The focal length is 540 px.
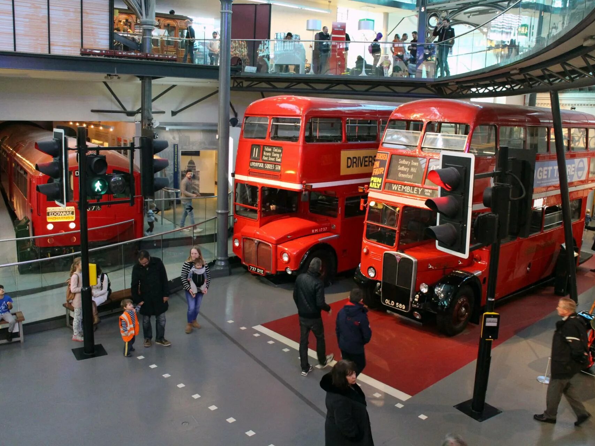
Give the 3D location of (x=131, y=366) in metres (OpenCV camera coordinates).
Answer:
(-2.65, 2.29, 8.57)

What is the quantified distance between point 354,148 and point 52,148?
7.30 metres

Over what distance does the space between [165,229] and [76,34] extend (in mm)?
6097

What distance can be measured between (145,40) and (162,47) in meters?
0.57

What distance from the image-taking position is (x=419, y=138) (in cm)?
1029

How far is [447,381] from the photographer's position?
27.5 ft

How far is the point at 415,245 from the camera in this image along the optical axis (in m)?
10.7

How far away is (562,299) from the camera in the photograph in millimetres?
7043

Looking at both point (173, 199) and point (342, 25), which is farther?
point (342, 25)

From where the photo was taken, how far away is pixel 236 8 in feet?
64.0

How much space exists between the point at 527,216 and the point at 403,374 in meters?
3.23

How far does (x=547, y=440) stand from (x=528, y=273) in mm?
5651

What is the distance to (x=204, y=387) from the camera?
796cm

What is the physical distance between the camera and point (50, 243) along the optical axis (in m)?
13.2

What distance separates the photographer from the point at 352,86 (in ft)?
64.5

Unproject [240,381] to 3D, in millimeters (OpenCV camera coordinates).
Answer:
(-867, 2423, 8186)

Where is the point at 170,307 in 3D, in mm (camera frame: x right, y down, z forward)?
(-2631, 1751, 11167)

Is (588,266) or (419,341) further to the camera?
(588,266)

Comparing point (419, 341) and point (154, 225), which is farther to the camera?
point (154, 225)

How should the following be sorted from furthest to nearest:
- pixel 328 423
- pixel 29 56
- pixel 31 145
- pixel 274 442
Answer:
pixel 31 145, pixel 29 56, pixel 274 442, pixel 328 423

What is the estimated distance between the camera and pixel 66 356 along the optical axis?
8.78 m

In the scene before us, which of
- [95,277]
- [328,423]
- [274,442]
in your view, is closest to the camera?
[328,423]

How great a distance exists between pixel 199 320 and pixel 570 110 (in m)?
10.5
